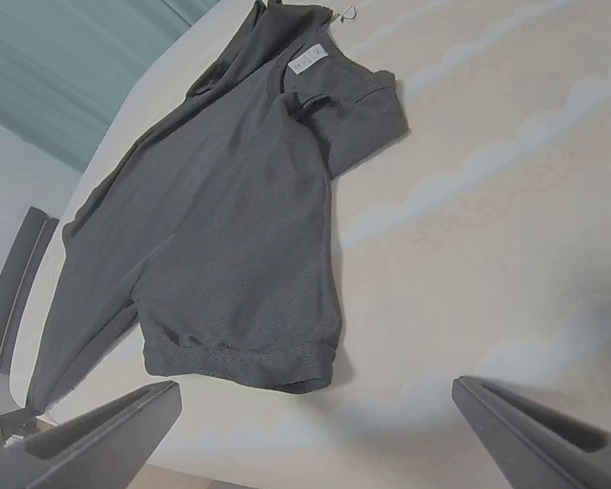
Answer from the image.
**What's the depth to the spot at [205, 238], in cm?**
19.1 cm.

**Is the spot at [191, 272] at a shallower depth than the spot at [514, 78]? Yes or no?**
No.

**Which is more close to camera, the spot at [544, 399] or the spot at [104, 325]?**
The spot at [544, 399].

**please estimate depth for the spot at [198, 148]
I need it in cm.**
28.3 cm.

